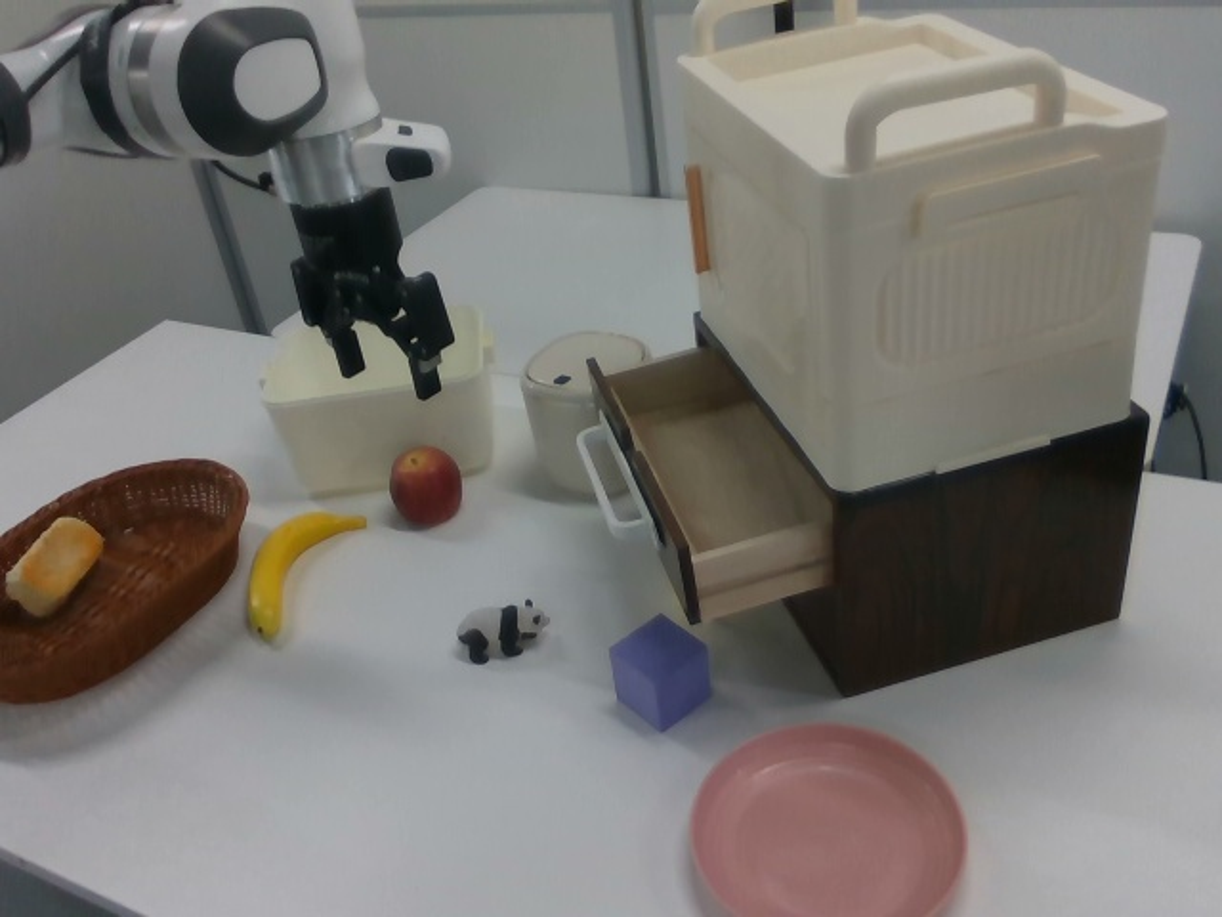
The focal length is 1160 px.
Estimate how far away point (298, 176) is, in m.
0.81
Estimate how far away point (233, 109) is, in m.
0.71
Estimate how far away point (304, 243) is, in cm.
86.1
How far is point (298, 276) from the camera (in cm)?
93.1
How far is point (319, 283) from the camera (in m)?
0.93
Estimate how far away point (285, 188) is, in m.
0.83
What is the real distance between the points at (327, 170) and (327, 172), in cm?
0.1
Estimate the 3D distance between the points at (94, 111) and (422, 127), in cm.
22.4
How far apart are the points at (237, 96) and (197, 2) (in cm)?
6.4
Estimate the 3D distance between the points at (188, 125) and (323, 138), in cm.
11.1
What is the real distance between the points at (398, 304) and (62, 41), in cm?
28.4
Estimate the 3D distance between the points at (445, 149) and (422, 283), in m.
0.10
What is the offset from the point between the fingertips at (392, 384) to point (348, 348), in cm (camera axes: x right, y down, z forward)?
-3.9, -3.1, 1.2
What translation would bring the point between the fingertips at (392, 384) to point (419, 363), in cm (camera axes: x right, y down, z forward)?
3.0, -1.3, -5.1
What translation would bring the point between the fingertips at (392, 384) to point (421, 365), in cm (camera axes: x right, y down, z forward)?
3.2, -1.2, -5.1
